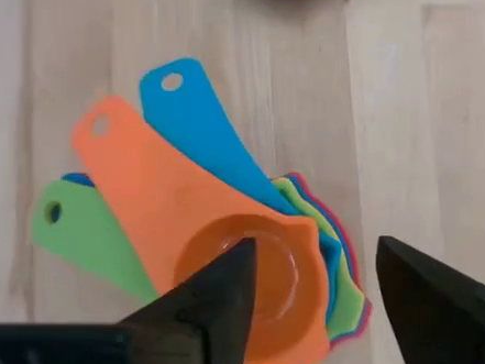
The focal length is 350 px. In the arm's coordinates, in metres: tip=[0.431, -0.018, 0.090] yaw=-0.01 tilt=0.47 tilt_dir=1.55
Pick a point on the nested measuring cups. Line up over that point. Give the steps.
Nested measuring cups: pixel (282, 278)
Spot straight below the gripper: (308, 245)
Error right in the image ≈ -0.010 m
Error up in the image ≈ -0.013 m
Image right, in the arm's axes = (cos(yaw), sin(yaw)) = (cos(-0.01), sin(-0.01)) = (1.000, -0.010)
Image up, in the arm's axes = (-sin(yaw), cos(yaw)) = (0.010, 1.000)
Move = error right × image right + error up × image up = -0.010 × (1.000, -0.010) + (-0.013) × (0.010, 1.000) = (-0.010, -0.013) m
Goal = tip + move = (0.431, -0.018) + (-0.010, -0.013) = (0.421, -0.031) m
Distance to move = √((-0.010)² + (-0.013)²) = 0.016 m
Already lined up (within 0.02 m)? 0.016 < 0.02, so yes
